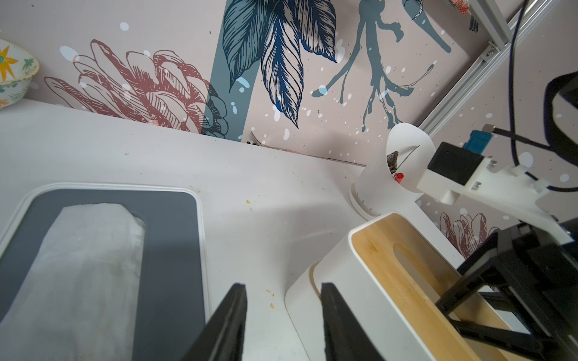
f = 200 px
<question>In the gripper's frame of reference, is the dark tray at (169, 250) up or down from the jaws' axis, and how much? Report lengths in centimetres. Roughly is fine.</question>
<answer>8 centimetres down.</answer>
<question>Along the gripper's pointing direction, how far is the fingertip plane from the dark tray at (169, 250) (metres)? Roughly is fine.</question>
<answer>0.10 metres.</answer>
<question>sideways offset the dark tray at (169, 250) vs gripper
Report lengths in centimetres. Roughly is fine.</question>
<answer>13 centimetres to the left.</answer>
